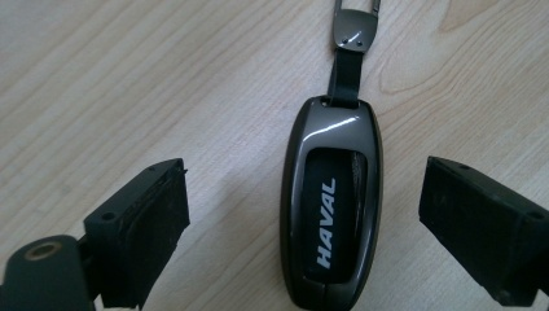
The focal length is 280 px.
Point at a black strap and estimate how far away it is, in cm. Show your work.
Position in the image: (343, 87)
Endpoints: (331, 76), (359, 79)
Size in pixels = sqrt((359 - 331)^2 + (79 - 76)^2) = 28 px
True size ≈ 1.3 cm
Distance = focal length * true size / size in pixels = 280 * 1.3 / 28 = 13.0 cm
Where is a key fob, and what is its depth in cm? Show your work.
Position in the image: (332, 182)
Endpoints: (281, 202), (380, 202)
Size in pixels = 380 - 281 = 99 px
True size ≈ 3.9 cm
Distance = focal length * true size / size in pixels = 280 * 3.9 / 99 = 11.0 cm
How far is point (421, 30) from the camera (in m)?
0.136
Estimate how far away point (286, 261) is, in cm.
11.3
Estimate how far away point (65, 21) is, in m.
0.145
